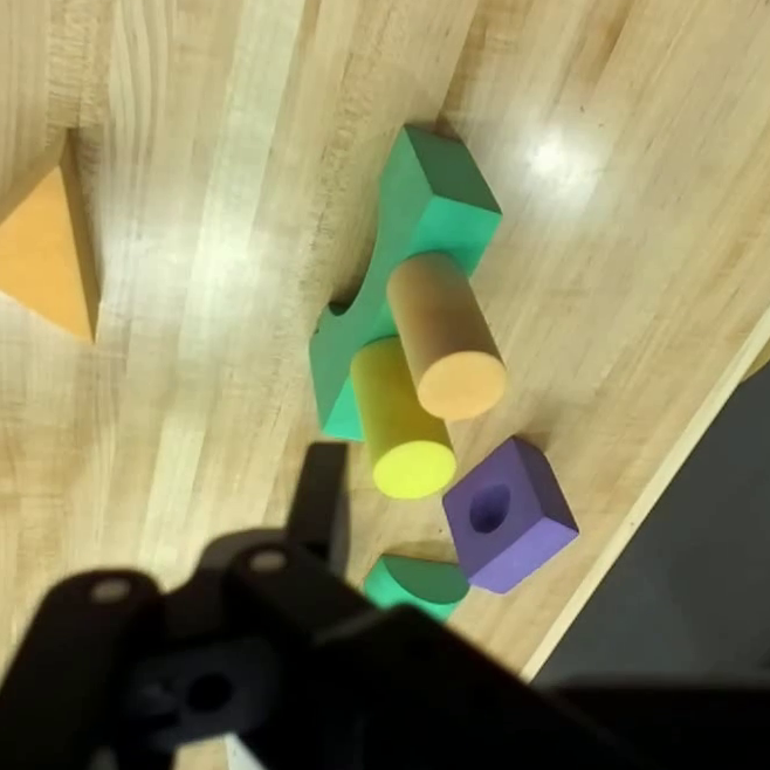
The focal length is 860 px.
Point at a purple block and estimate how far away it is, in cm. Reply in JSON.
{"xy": [526, 520], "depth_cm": 55.9}
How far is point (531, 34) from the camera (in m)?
0.426
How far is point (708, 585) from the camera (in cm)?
259.6
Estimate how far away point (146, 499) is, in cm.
56.1
